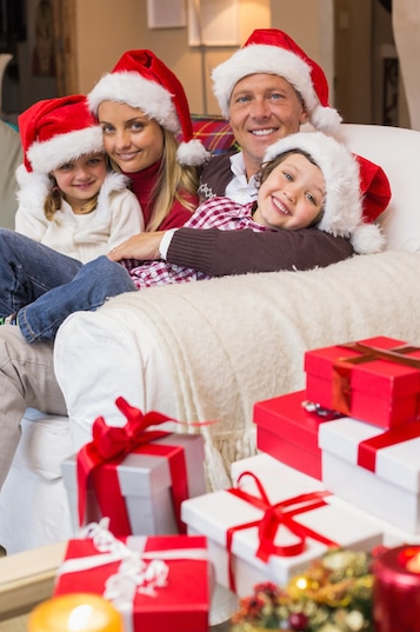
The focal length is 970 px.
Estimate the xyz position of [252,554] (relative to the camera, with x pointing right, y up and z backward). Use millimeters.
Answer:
(47, -264, -1072)

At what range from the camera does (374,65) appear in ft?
21.8

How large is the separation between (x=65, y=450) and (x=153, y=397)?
360mm

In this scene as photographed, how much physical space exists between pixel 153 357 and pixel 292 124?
950 millimetres

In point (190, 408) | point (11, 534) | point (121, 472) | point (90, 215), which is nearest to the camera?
point (121, 472)

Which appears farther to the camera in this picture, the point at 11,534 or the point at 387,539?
the point at 11,534

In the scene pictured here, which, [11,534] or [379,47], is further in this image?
[379,47]

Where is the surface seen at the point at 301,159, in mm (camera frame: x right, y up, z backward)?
(198, 338, -2080)

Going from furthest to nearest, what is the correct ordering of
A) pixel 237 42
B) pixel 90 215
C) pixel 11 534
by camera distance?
pixel 237 42 > pixel 90 215 > pixel 11 534

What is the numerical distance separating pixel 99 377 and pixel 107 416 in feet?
0.22

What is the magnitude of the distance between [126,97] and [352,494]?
1462mm

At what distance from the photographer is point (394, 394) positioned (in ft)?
3.88

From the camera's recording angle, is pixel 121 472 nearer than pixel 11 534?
Yes

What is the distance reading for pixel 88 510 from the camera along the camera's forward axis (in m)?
1.15

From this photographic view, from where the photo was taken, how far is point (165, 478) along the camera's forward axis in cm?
115

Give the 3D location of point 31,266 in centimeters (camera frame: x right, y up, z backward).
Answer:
(-39, 11, -212)

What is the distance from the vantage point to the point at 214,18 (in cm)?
617

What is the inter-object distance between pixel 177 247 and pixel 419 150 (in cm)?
68

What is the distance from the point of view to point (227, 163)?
2.41 metres

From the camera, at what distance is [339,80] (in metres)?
6.40

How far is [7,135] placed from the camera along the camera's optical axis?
9.34 feet

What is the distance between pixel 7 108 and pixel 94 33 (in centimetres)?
100

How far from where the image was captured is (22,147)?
8.62ft
